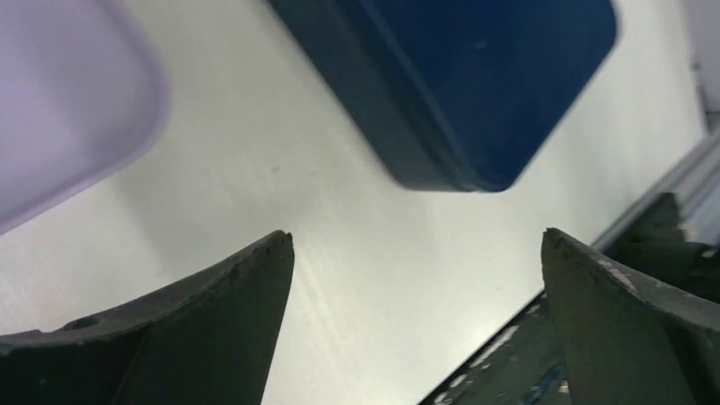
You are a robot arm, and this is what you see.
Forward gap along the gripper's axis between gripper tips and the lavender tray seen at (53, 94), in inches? 2.2in
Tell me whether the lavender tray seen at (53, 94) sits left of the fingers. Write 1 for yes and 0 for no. 1
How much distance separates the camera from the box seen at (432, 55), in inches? 7.8in
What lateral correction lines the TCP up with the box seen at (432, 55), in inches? 0.3in right
